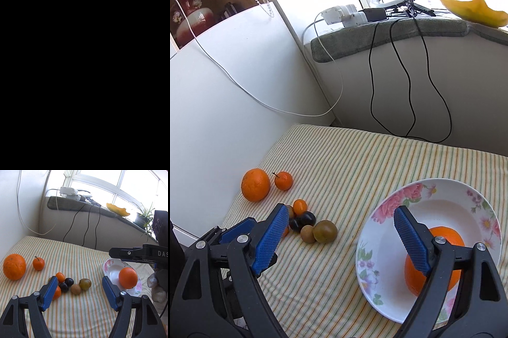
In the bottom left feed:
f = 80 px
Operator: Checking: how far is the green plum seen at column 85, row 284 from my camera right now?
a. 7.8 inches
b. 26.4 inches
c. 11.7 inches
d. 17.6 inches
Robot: a.
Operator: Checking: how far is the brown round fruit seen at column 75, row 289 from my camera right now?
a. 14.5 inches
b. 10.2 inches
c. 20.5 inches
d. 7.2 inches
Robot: d.
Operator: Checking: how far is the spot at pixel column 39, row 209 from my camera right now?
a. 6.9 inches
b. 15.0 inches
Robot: b.
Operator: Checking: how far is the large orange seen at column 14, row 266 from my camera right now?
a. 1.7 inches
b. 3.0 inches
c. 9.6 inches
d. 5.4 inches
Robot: d.
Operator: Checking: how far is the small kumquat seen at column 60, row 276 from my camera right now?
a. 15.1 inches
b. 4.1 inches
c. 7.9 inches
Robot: c.
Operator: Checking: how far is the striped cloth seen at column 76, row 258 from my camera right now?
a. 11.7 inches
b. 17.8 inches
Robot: a.
